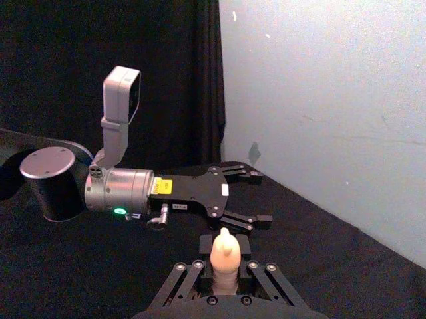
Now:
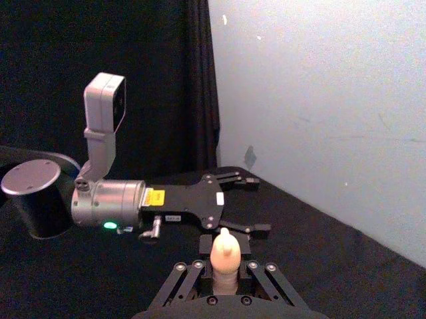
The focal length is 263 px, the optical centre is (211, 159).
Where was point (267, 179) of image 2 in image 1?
[269, 174]
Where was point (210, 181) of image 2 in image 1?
[215, 173]
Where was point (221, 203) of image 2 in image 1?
[226, 194]
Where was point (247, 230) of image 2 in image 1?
[250, 220]
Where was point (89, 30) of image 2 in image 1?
[101, 22]
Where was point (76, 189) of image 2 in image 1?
[90, 175]
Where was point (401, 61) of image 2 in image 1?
[405, 64]
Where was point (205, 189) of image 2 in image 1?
[211, 180]
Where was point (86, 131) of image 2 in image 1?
[102, 120]
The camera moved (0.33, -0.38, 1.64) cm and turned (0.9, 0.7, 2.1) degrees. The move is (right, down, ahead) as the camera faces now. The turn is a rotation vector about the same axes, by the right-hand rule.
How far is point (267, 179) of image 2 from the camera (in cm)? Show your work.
In image 1: (269, 174)
Lens distortion: small
Corrected for the turn = (269, 174) rotated by (-0.9, -0.7, -2.1) degrees = (266, 176)
Shift in y = 176 - 179 = -3 px, too small to triangulate
Depth ≈ 72.3 cm
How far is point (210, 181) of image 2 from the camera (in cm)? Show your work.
In image 1: (215, 173)
Lens distortion: small
Corrected for the turn = (215, 173) rotated by (-0.9, -0.7, -2.1) degrees = (212, 177)
Shift in y = 177 - 181 = -4 px, too small to triangulate
Depth ≈ 33.9 cm
